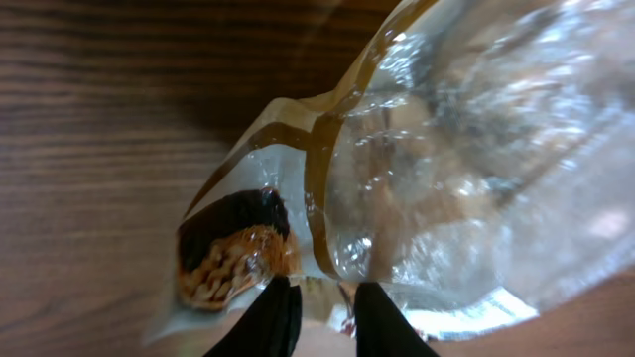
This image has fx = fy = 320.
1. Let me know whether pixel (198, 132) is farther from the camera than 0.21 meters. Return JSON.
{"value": false}
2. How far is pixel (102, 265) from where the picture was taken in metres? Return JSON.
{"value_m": 0.124}
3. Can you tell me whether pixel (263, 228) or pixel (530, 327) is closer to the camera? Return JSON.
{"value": "pixel (263, 228)"}
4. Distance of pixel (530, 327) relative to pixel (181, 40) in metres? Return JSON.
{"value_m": 0.238}
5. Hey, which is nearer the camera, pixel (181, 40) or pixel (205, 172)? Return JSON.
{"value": "pixel (181, 40)"}
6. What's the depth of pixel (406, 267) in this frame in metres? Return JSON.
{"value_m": 0.082}
